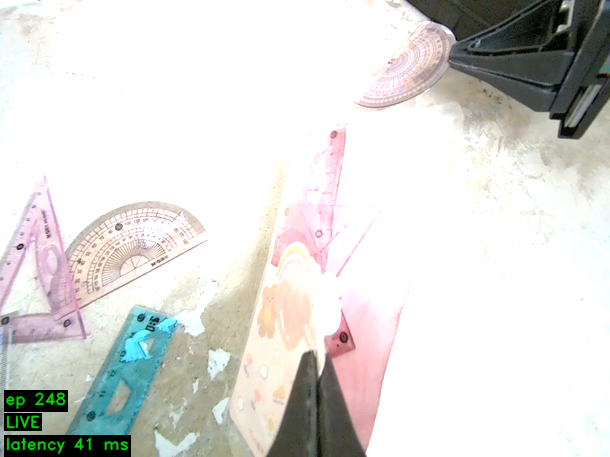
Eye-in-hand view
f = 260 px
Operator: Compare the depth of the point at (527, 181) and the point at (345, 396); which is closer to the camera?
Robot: The point at (527, 181) and the point at (345, 396) differ in depth, and the closer of them is the point at (345, 396).
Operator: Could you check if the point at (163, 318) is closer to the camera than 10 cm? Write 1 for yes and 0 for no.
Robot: 0
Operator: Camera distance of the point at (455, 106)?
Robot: In camera coordinates, the point at (455, 106) has a depth of 26.1 cm.
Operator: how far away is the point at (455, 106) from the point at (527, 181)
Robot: Measured point to point, the point at (527, 181) and the point at (455, 106) are 9.9 cm apart.
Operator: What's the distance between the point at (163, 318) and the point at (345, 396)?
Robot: Measured point to point, the point at (163, 318) and the point at (345, 396) are 12.6 cm apart.
